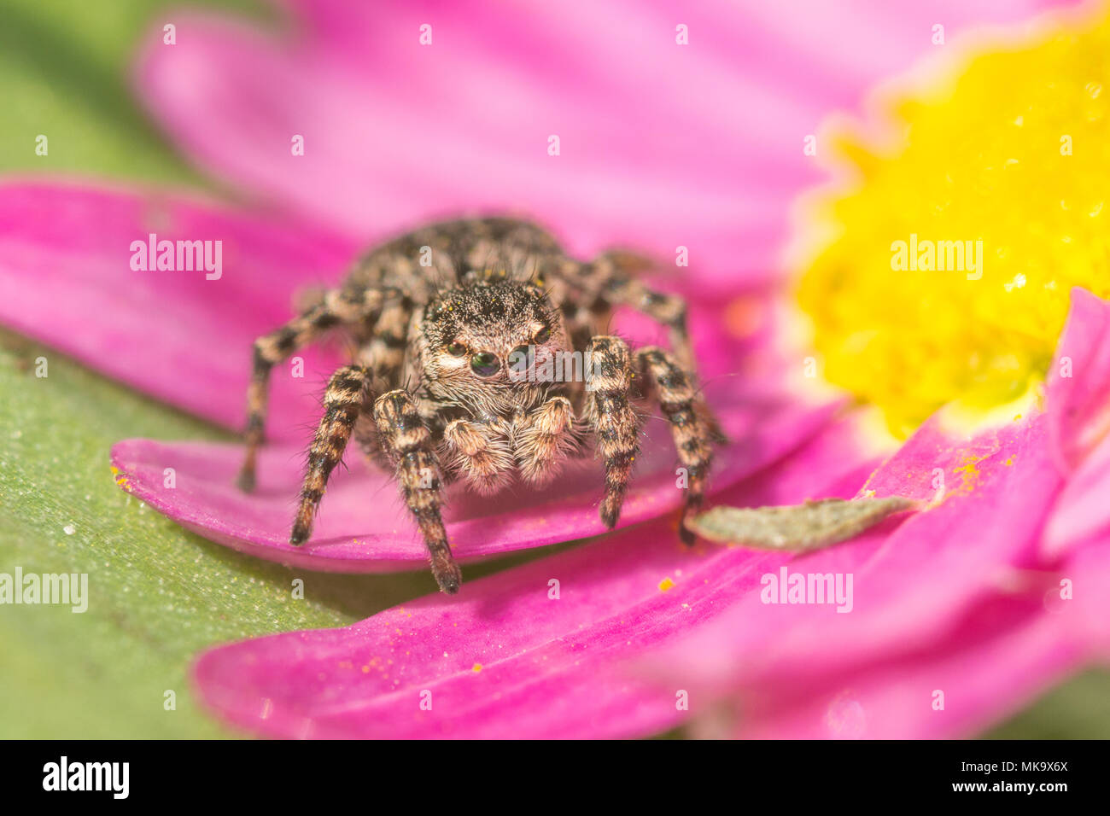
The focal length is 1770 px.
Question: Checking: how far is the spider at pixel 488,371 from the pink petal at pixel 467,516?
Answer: approximately 0.3 centimeters

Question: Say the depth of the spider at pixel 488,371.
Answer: approximately 3.1 centimeters

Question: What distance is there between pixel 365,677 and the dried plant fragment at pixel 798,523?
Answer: approximately 0.7 centimeters

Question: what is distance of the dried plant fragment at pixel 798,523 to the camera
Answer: approximately 2.8 centimeters

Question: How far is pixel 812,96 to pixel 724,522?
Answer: approximately 1.8 centimeters

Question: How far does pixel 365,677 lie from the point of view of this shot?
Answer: approximately 2.8 centimeters

